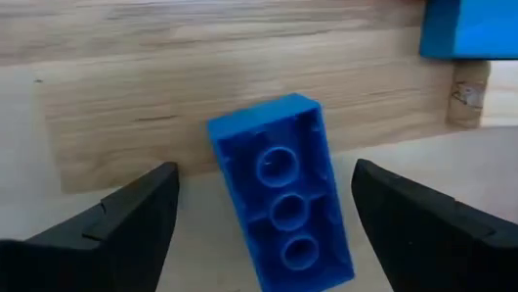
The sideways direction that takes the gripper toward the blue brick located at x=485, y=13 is right.
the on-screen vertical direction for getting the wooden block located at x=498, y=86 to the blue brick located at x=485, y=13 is up
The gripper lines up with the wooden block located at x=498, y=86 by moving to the right.
